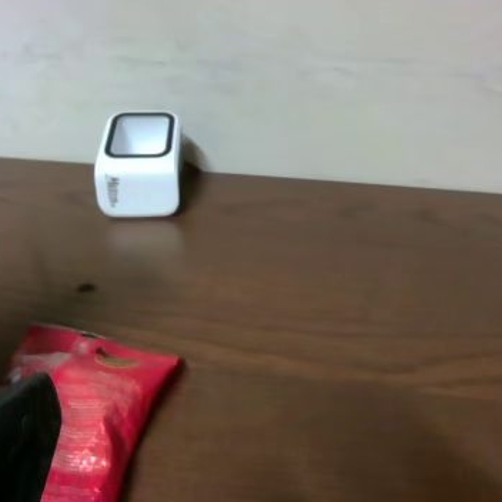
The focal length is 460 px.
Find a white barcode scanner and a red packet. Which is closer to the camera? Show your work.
White barcode scanner: pixel (137, 164), depth ≈ 47.9 cm
Red packet: pixel (109, 375), depth ≈ 27.1 cm
Comparison: 27.1 < 47.9
Closer: red packet
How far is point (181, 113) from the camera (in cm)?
58.8
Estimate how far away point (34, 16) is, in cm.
55.1
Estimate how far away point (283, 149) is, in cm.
59.6
